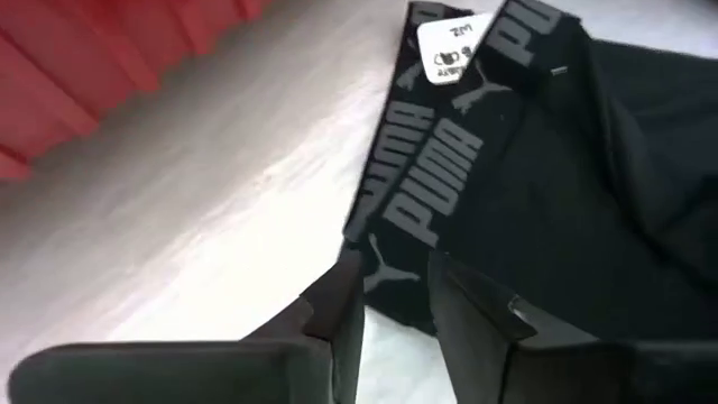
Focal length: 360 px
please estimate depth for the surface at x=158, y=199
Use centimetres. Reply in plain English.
The distance between the lens and the surface at x=158, y=199 is 20.4 cm.

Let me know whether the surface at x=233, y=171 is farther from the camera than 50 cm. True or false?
False.

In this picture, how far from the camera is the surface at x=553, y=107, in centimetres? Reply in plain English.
From the lens, the surface at x=553, y=107 is about 20.3 cm away.

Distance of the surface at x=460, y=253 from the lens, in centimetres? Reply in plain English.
The surface at x=460, y=253 appears at a camera distance of 18.5 cm.

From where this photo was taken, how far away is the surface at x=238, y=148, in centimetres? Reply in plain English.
The surface at x=238, y=148 appears at a camera distance of 21.4 cm.

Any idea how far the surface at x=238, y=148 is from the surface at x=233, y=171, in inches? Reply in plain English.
Measured point to point, the surface at x=238, y=148 and the surface at x=233, y=171 are 0.6 in apart.

